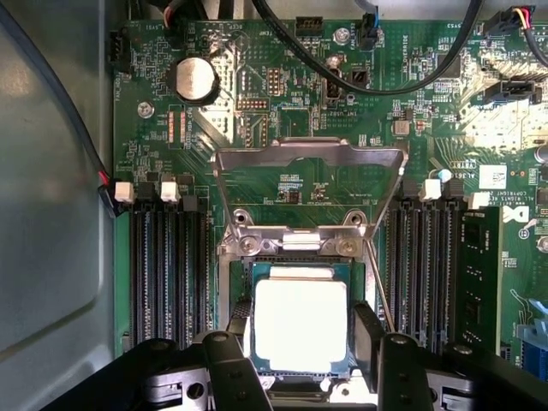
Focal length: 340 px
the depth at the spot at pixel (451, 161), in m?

about 0.163 m

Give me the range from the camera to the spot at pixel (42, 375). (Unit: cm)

about 12.1 cm

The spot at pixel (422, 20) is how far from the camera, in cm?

about 16.1 cm

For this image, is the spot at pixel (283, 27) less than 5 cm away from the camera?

nope

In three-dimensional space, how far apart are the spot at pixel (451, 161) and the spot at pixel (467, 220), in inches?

about 1.2 in

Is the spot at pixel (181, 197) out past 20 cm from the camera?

nope

